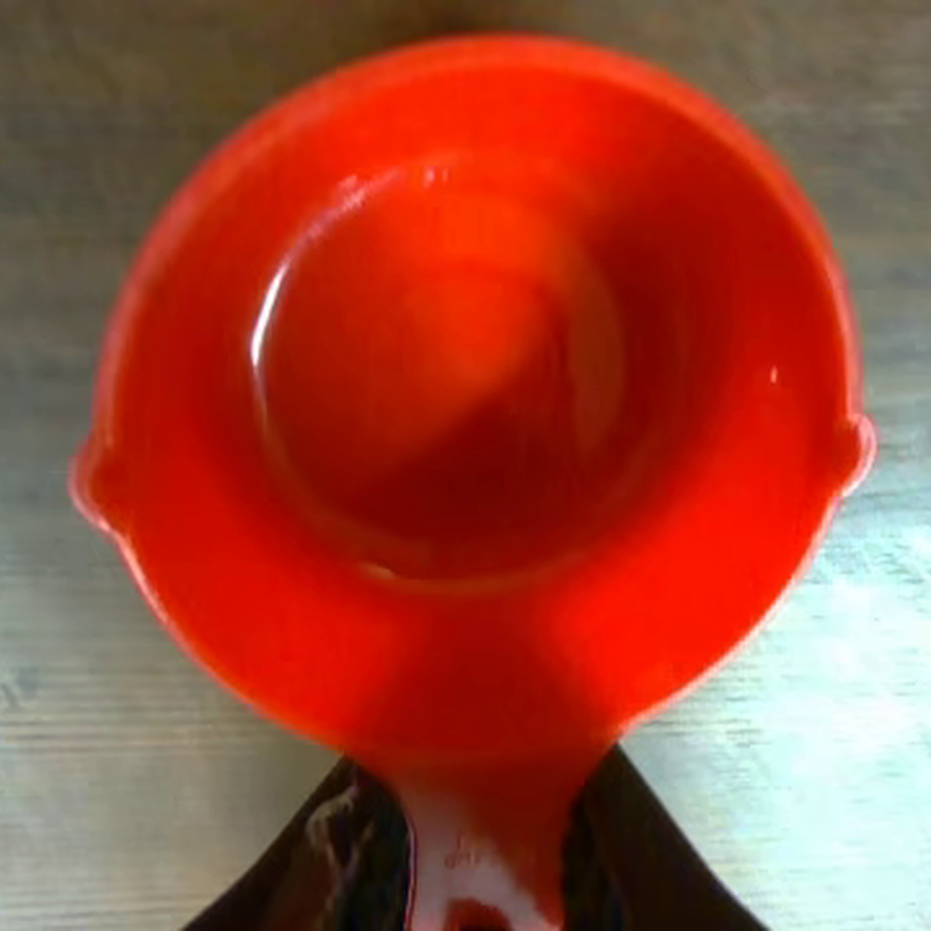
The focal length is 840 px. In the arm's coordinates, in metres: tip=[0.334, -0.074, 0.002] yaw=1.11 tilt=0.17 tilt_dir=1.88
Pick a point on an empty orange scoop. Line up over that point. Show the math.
Empty orange scoop: at (479, 363)
Spot straight below the gripper: (494, 763)
Offset right in the picture ≈ -0.002 m
Offset up in the picture ≈ 0.045 m
Picture right, in the arm's axes = (cos(yaw), sin(yaw)) = (cos(1.11), sin(1.11)) = (0.445, 0.896)
Picture up, in the arm's axes = (-sin(yaw), cos(yaw)) = (-0.896, 0.445)
Move = offset right · picture right + offset up · picture up = -0.002 · (0.445, 0.896) + 0.045 · (-0.896, 0.445) = (-0.041, 0.018) m
Target = tip + move = (0.334, -0.074) + (-0.041, 0.018) = (0.293, -0.056) m
Distance to move = √((-0.041)² + 0.018²) = 0.045 m
Lined up before moving (within 0.02 m)? 0.045 ≥ 0.02, so no
